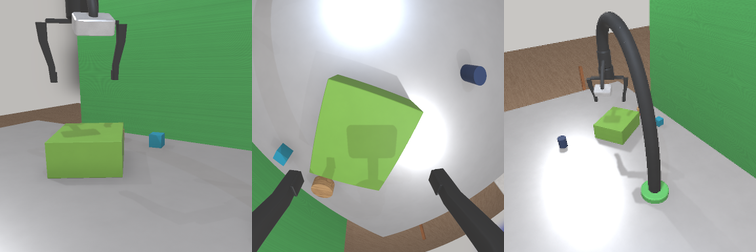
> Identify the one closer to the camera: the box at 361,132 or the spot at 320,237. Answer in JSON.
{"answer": "box at 361,132"}
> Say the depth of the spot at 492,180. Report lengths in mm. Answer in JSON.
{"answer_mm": 416}
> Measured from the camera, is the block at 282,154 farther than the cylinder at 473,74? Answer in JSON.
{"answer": true}
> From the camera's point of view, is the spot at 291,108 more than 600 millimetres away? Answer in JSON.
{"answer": false}
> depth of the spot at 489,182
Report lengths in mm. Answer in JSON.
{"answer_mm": 414}
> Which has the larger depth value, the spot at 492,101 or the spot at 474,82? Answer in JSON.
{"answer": "spot at 492,101"}
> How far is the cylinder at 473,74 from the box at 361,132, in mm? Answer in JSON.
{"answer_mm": 216}
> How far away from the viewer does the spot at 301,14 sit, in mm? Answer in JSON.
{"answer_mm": 170}
